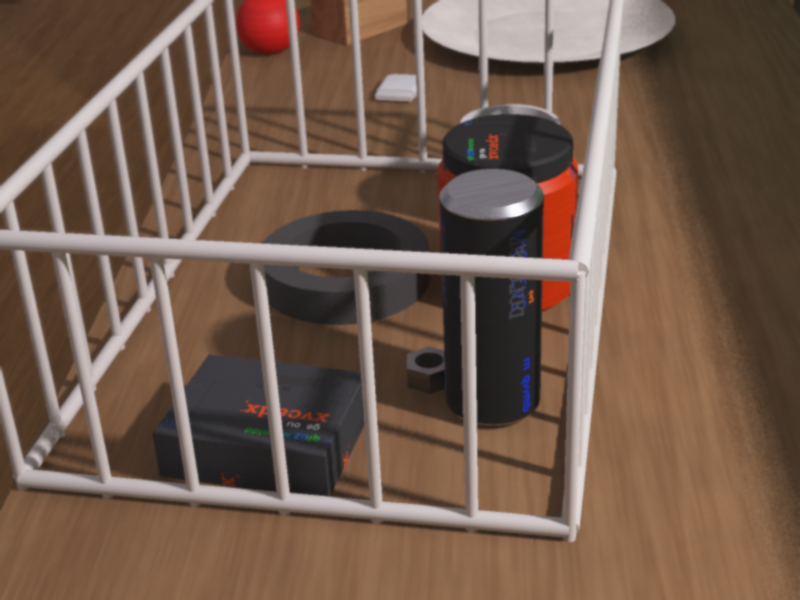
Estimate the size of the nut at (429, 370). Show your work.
Actual size ≈ 2.1 cm
Opposite edges: (407, 370), (444, 370)
Size in pixels = 444 − 407 = 37 px
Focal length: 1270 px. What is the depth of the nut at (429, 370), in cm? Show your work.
Depth = focal length × actual size ÷ size in pixels = 1270 × 2.1 ÷ 37 = 72.1 cm
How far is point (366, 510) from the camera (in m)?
0.623
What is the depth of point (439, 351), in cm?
73.4
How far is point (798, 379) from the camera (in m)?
0.718
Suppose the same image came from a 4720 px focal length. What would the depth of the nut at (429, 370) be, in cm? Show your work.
Depth = focal length × actual size ÷ size in pixels = 4720 × 2.1 ÷ 37 = 267.9 cm
